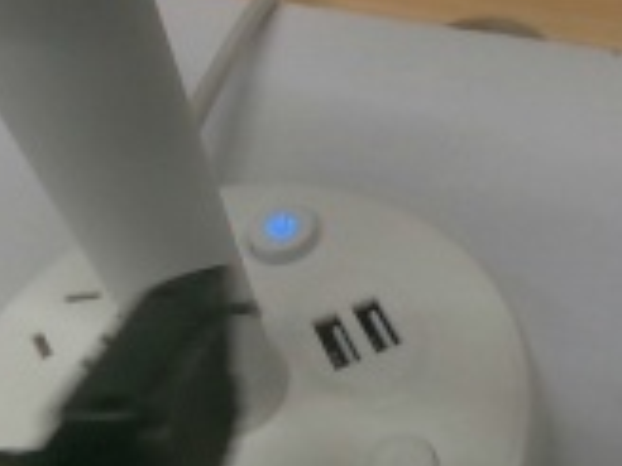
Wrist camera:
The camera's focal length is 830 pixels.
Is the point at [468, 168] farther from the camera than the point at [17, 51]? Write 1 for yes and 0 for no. 1
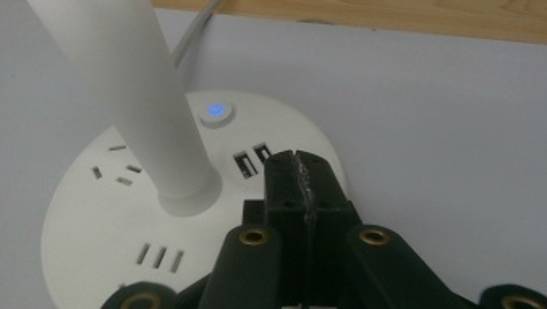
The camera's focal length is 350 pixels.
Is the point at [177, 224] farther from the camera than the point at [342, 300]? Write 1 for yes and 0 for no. 1
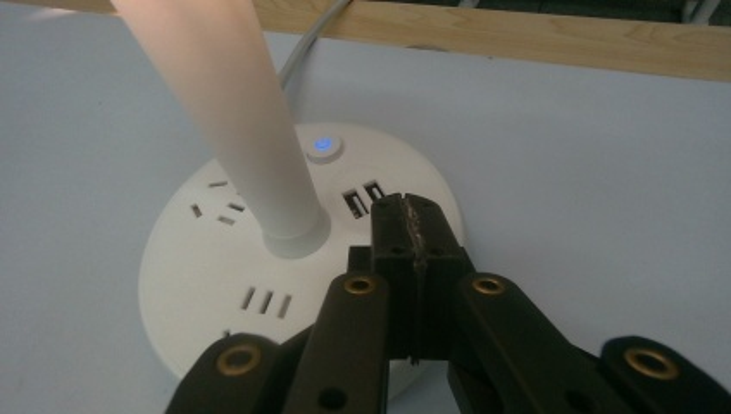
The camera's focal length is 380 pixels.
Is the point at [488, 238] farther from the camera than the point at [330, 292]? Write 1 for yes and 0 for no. 1
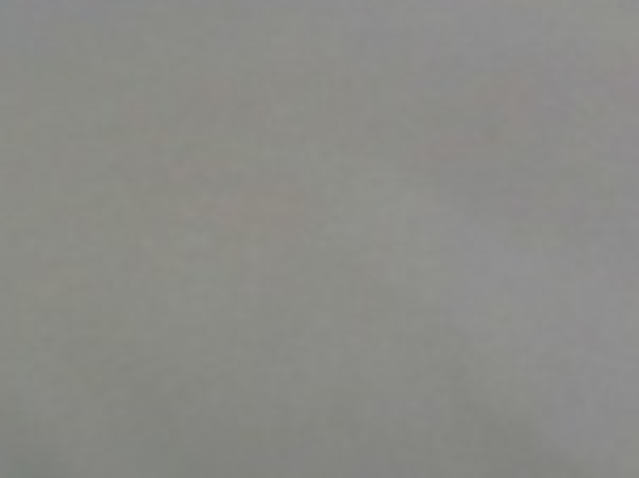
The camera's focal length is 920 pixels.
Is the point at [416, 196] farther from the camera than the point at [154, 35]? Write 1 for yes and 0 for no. 0
